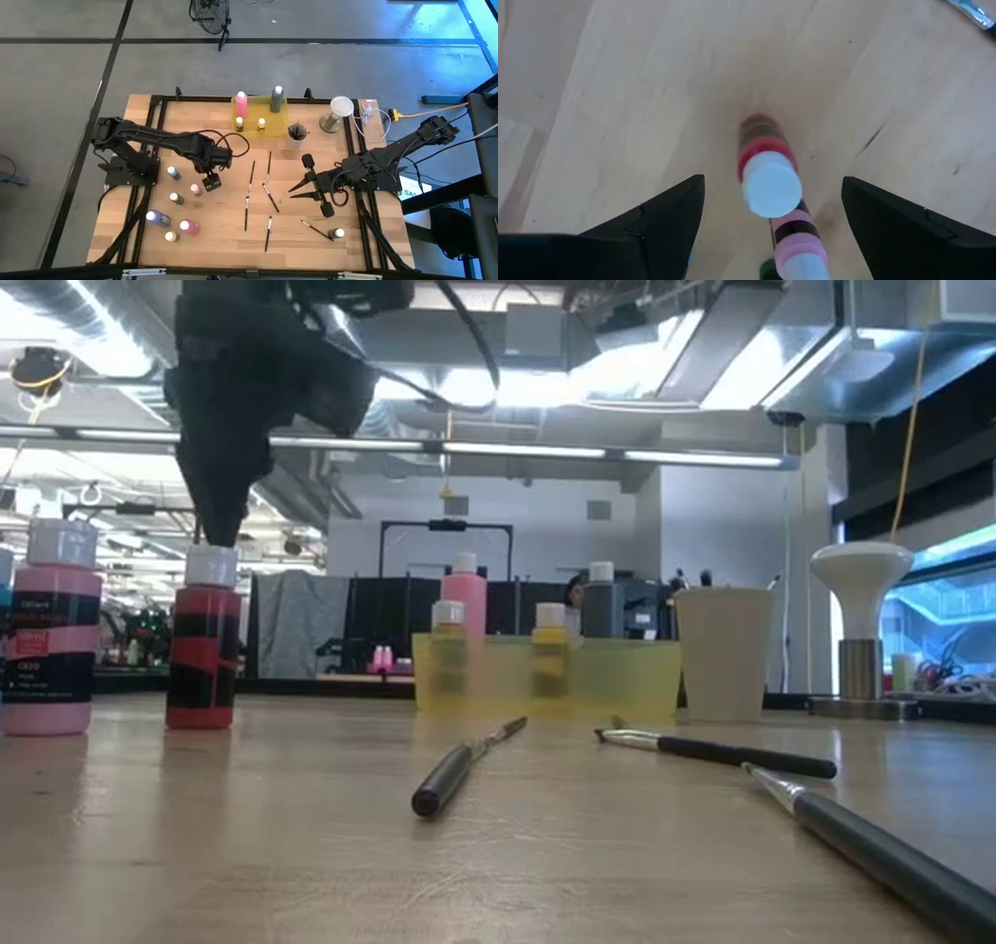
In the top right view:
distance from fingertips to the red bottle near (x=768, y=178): 0.5 cm.
